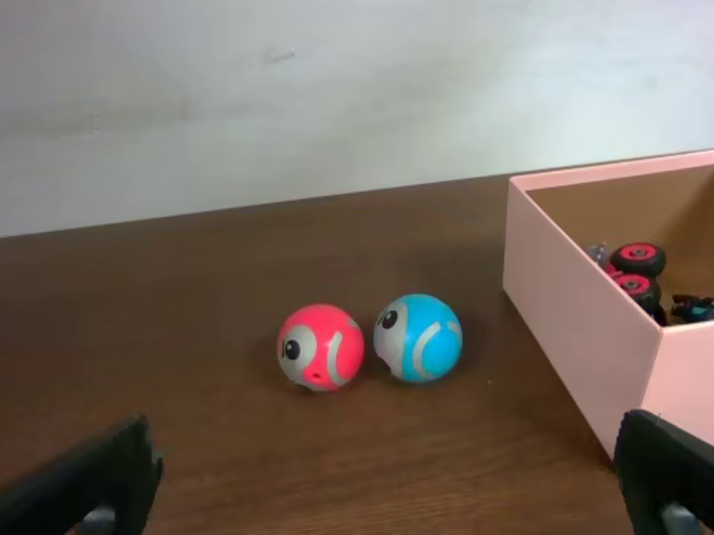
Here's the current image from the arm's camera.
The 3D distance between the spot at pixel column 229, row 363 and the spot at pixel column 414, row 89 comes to 378 mm.
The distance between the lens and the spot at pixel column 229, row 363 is 376 mm.
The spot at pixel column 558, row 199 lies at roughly 364 mm from the camera.
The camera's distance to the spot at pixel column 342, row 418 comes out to 315 mm.
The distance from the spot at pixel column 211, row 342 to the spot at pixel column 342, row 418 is 142 mm.
